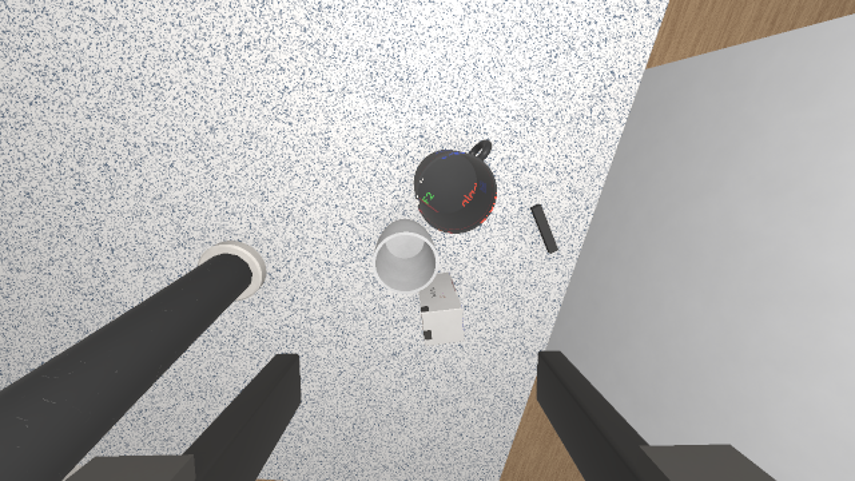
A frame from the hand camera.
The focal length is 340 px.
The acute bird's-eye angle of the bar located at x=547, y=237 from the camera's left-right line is 64°.
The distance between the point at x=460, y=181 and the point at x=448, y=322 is 20.2 cm.
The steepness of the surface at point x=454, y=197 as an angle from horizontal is 0°.
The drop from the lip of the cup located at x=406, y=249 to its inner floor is 9.9 cm.
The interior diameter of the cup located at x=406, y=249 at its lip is 7.5 cm.
